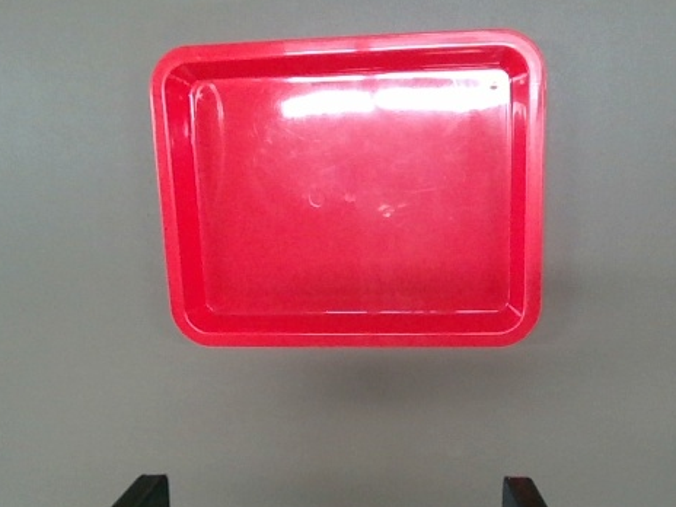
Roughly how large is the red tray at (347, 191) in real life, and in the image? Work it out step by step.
Real span ~ 32.8 cm
Edge pixels: (159, 188), (544, 188)
Apparent span = 544 - 159 = 385 px
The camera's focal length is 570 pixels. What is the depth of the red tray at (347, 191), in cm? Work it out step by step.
Distance = focal length * real span / apparent span = 570 * 32.8 / 385 = 48.6 cm
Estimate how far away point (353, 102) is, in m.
0.495
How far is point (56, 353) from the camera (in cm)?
58.0
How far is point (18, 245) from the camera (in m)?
0.556
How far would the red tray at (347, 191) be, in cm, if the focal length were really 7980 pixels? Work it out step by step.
Distance = focal length * real span / apparent span = 7980 * 32.8 / 385 = 679.9 cm
